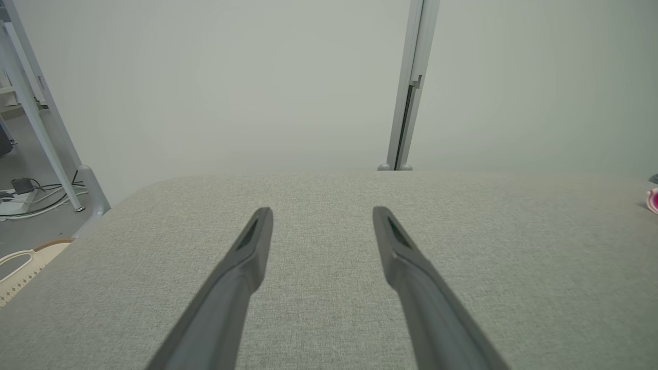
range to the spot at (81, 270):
10 inches
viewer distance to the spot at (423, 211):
14 inches
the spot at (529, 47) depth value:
26 inches
